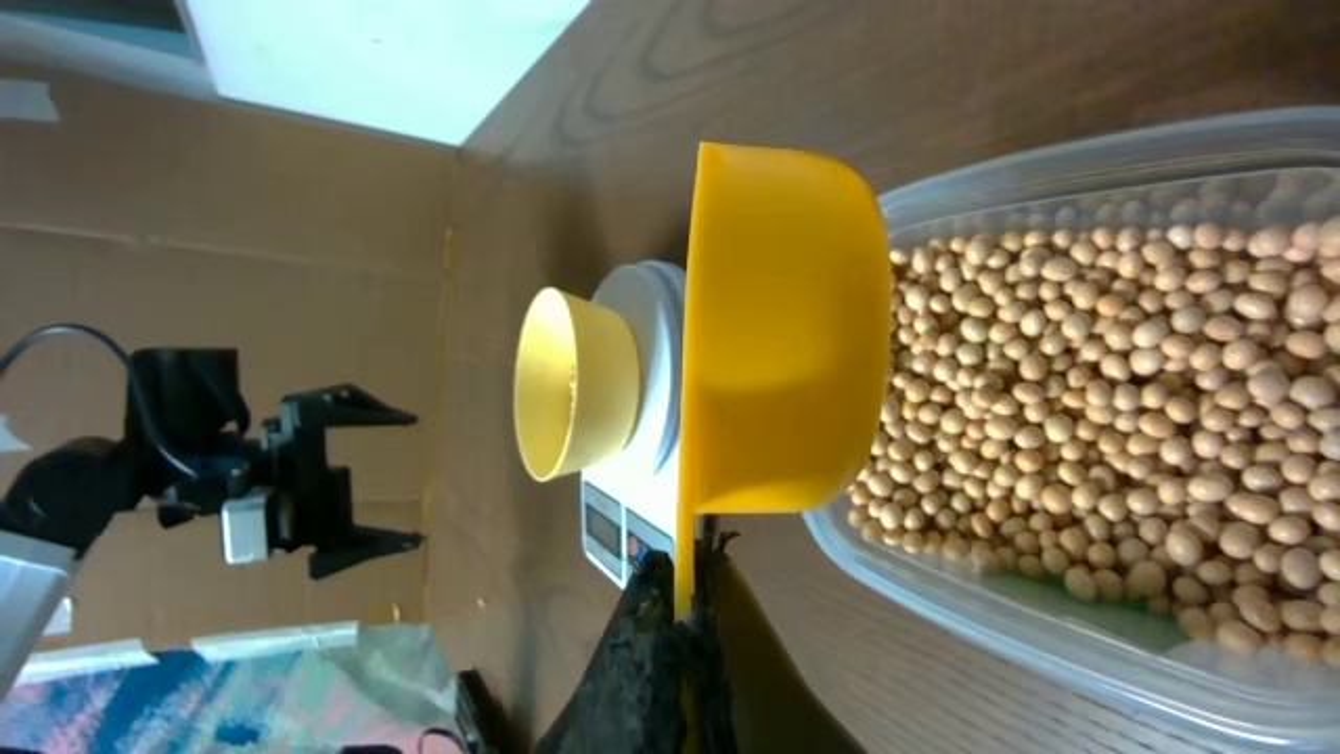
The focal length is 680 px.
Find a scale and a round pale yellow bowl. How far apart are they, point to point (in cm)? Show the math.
Scale: at (631, 482), depth ≈ 43.7 cm
Round pale yellow bowl: at (593, 338), depth ≈ 38.7 cm
Difference in the image plane ≈ 9.2 cm
Depth difference = 43.7 - 38.7 = 5.0 cm
Distance = √(difference in the image plane² + depth difference²) = √(9.2² + 5.0²) = 10.5 cm
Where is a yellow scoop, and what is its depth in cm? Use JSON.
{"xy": [788, 248], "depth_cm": 9.7}
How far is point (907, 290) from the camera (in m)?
0.205
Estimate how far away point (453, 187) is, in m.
1.116
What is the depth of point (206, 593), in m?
1.027
